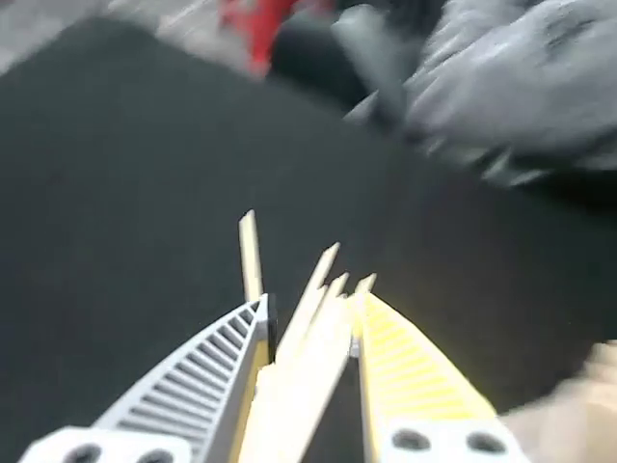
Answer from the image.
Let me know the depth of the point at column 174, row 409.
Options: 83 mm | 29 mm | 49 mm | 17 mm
83 mm
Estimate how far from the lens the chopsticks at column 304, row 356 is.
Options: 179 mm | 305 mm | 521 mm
305 mm
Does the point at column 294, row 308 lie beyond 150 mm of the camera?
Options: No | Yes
Yes
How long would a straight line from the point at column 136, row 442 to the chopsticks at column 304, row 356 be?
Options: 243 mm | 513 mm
243 mm
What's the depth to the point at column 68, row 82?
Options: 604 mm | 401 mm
401 mm
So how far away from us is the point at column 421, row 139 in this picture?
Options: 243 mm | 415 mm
415 mm
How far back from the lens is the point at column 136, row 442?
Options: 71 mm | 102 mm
71 mm
